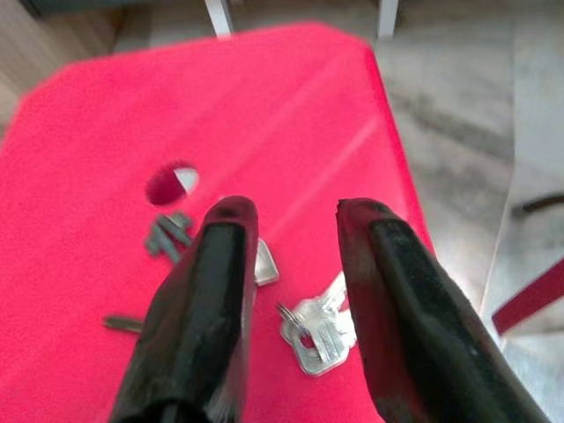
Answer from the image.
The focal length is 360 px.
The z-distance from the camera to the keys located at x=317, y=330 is 5.7 in.
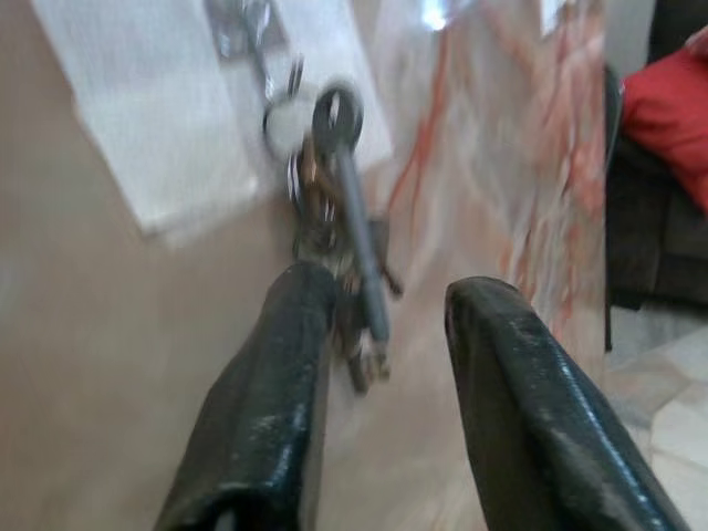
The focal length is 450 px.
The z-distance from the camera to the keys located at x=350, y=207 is 4.7 in.
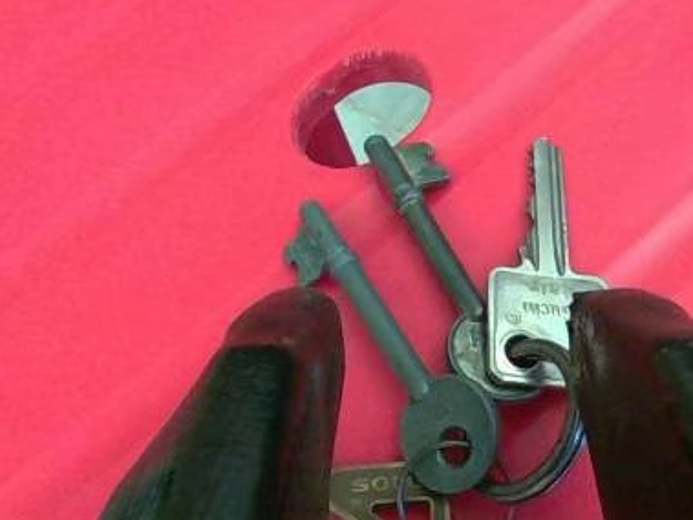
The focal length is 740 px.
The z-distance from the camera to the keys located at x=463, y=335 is 5.0 in.
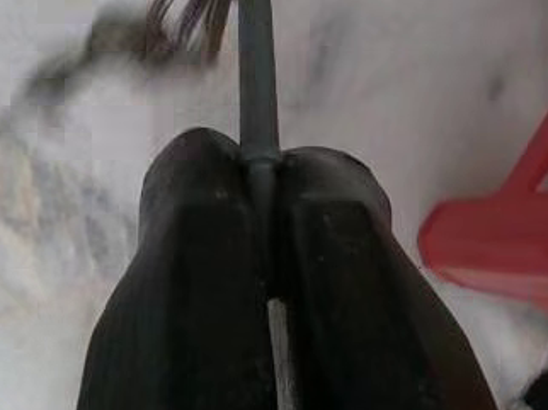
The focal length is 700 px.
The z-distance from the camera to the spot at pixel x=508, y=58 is 26.9 in.
